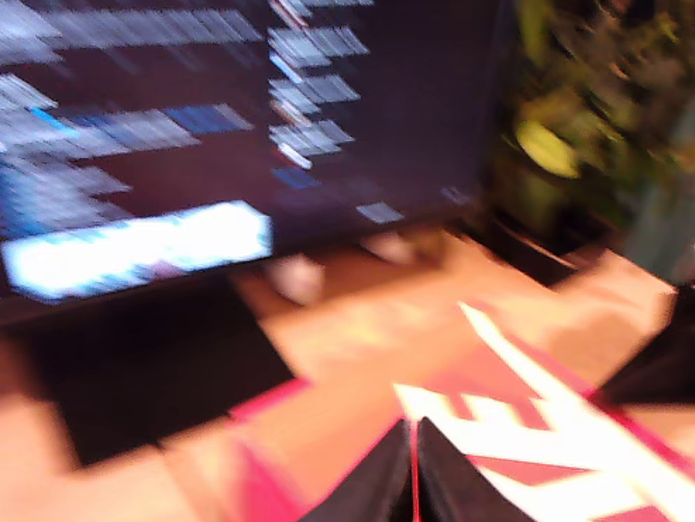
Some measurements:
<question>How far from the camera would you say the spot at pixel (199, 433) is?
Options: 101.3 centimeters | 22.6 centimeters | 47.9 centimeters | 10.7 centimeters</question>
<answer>47.9 centimeters</answer>
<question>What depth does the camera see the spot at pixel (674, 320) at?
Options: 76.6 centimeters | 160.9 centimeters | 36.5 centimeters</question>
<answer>36.5 centimeters</answer>
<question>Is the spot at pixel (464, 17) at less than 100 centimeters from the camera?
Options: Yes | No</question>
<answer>Yes</answer>
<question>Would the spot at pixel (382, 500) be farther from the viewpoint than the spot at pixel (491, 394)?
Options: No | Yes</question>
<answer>No</answer>
